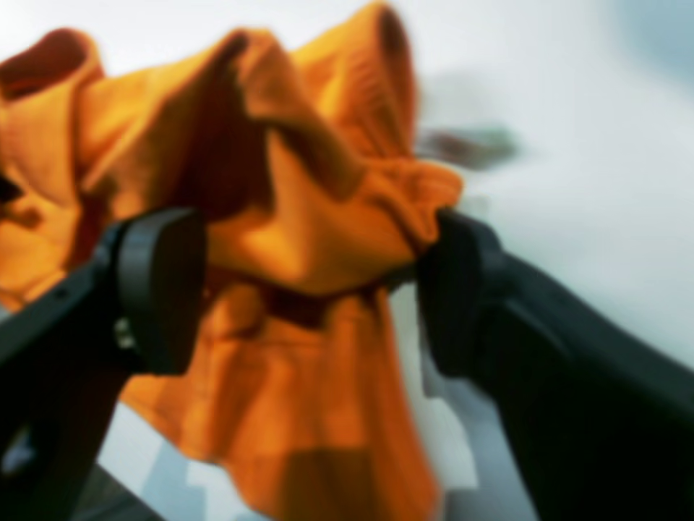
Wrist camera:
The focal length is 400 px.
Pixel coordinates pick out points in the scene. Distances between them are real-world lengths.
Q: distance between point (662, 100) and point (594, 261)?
0.043 m
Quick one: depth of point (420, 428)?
0.116 m
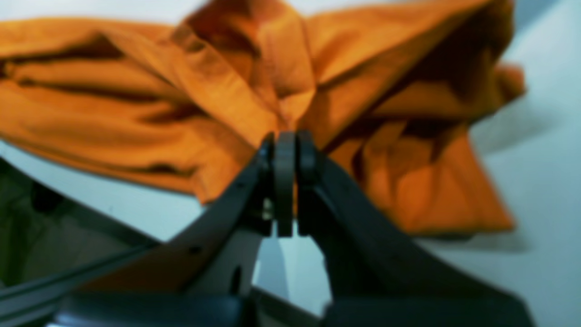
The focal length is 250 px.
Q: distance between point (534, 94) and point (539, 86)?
0.005 m
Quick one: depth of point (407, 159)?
0.157 m
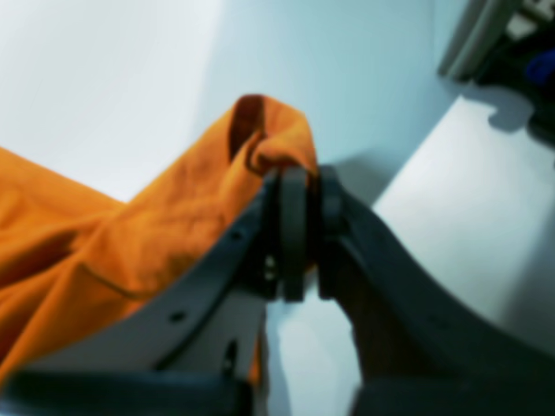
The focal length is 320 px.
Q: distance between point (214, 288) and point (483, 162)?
0.216 m
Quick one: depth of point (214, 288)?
0.068 m
